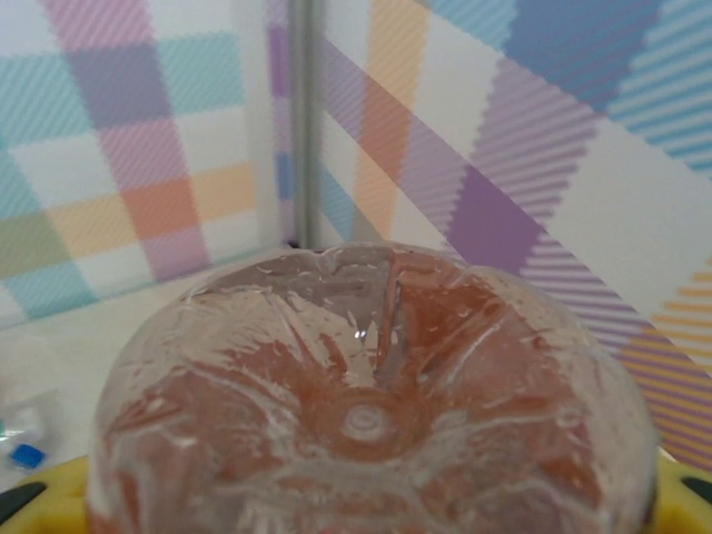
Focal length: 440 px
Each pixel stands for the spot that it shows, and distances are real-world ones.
Straight-line distance, the spot at (625, 368) to the spot at (368, 56): 361 millimetres.
Straight-line distance, the spot at (623, 49) to the spot at (23, 267): 676 millimetres.
Straight-line distance, the spot at (136, 145) to the spot at (604, 219): 508 millimetres.
Looking through the camera, the spot at (136, 145) is about 530 millimetres away.
The z-distance from the camera to the spot at (625, 368) is 284 millimetres.
The spot at (604, 219) sits 266 millimetres from the camera.
